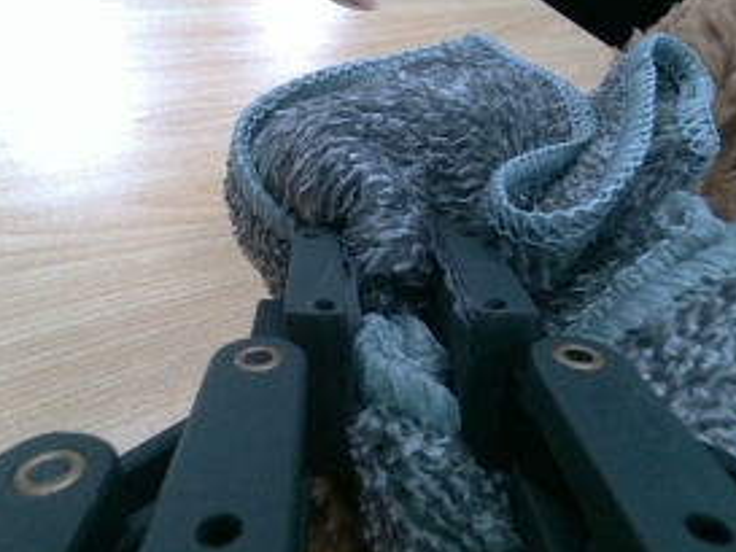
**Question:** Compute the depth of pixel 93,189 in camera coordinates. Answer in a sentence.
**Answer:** It's roughly 239 mm from the lens.

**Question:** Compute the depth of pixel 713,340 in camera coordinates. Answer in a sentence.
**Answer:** It's roughly 99 mm from the lens.

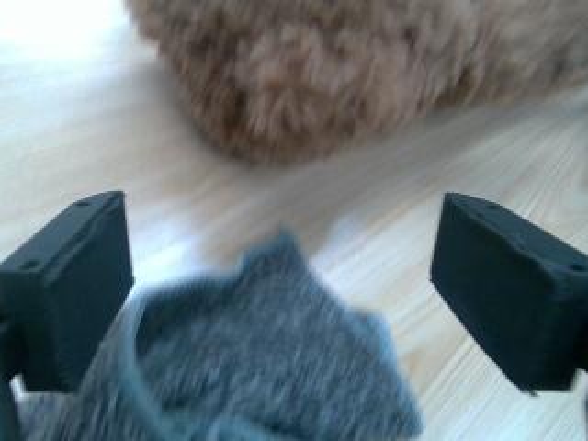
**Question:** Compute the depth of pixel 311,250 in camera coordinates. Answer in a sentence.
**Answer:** It's roughly 193 mm from the lens.

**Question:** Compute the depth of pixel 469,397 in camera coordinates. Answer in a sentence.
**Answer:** It's roughly 183 mm from the lens.

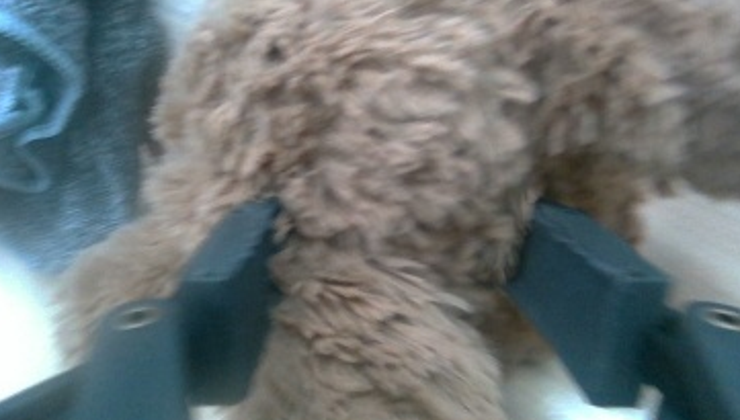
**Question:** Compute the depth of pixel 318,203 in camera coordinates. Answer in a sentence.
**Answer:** It's roughly 91 mm from the lens.

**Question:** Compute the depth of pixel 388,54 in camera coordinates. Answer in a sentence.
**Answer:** It's roughly 84 mm from the lens.

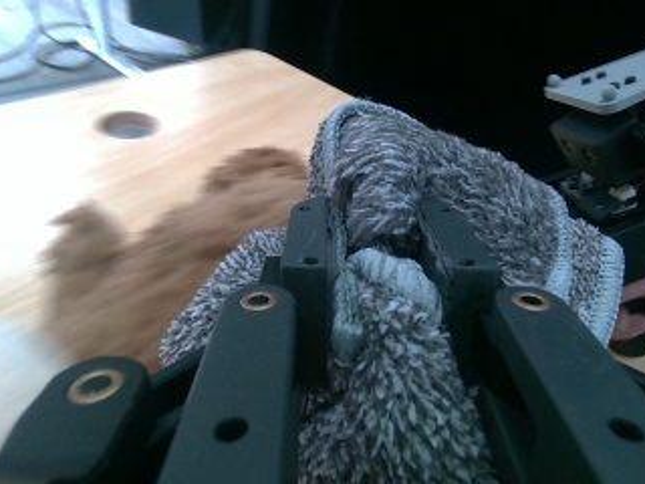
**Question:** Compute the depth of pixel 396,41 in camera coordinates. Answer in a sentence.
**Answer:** It's roughly 1250 mm from the lens.

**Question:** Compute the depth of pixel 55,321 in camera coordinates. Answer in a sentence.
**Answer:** It's roughly 249 mm from the lens.

